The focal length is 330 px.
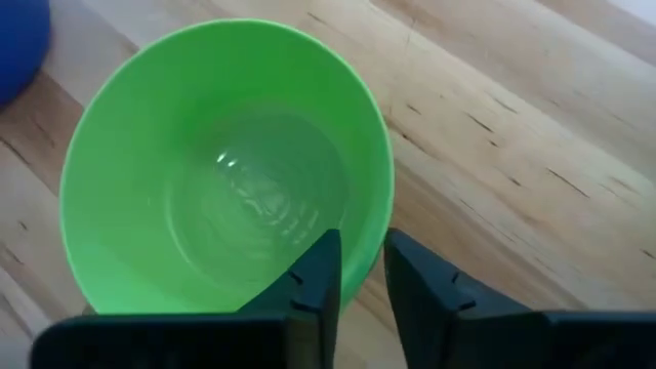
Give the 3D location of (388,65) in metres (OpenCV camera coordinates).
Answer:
(0.027, -0.059, 0.162)

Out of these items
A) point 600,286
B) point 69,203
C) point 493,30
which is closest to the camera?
point 69,203

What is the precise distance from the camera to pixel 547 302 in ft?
0.44

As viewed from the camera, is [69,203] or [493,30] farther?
[493,30]

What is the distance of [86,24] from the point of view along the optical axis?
195 millimetres

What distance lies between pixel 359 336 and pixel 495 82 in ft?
0.43

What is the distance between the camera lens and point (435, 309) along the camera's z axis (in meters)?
0.07

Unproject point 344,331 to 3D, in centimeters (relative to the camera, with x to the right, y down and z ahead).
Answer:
(0.5, 6.3, 14.3)

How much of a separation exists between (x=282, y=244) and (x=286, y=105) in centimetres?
5.9

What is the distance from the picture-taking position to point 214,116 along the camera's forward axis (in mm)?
143

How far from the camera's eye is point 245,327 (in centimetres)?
3.4

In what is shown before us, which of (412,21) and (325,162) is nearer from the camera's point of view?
(325,162)

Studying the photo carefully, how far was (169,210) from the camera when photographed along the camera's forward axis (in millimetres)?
142

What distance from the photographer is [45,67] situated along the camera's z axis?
19.3 cm

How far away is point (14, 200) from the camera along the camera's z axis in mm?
180

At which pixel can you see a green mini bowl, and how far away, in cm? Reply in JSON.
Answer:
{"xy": [205, 175], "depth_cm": 14.7}

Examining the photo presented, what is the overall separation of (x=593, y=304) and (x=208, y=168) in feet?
0.56

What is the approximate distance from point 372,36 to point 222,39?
0.261 ft
